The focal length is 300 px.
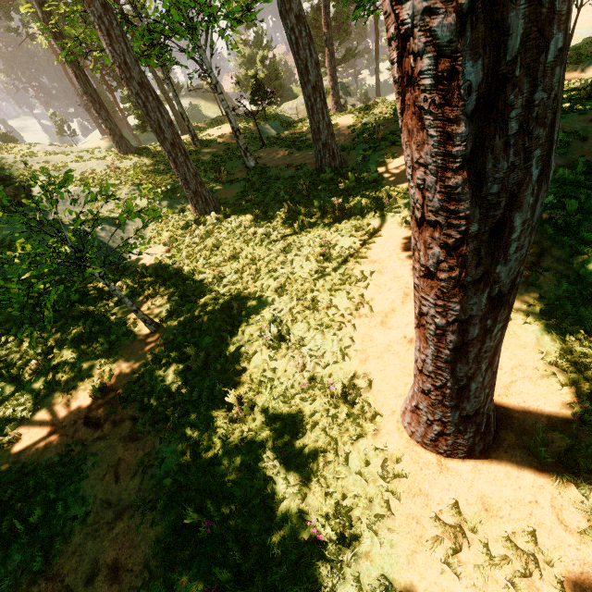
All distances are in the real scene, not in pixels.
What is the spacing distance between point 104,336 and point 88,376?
1.27 m

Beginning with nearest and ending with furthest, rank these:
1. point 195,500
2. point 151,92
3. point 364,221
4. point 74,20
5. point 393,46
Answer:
point 393,46, point 195,500, point 364,221, point 151,92, point 74,20

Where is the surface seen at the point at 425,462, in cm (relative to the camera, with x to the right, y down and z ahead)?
(207, 265, 472)

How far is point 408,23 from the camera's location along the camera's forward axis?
142 centimetres

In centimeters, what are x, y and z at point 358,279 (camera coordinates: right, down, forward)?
(173, -45, 822)

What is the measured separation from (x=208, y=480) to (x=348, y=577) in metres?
2.83

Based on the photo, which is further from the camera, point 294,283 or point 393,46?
point 294,283

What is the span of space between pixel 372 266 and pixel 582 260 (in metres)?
4.40

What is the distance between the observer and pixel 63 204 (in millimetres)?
14641

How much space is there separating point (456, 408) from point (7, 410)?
10797 millimetres

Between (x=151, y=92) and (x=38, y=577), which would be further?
(x=151, y=92)

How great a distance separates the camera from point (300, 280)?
9.04 metres

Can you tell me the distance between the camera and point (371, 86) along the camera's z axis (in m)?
77.2

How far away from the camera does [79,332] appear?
30.6 ft

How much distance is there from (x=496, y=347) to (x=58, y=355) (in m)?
11.0

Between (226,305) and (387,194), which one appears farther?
(387,194)

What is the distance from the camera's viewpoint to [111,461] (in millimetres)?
6488

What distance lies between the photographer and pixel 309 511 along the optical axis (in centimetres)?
469

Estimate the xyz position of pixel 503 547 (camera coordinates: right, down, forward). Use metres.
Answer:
(2.64, 3.19, 3.76)

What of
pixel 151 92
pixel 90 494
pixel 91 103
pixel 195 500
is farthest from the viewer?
pixel 91 103

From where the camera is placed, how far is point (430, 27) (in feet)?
4.47

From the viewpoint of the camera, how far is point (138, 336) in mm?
9359

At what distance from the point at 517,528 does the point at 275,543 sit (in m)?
3.35
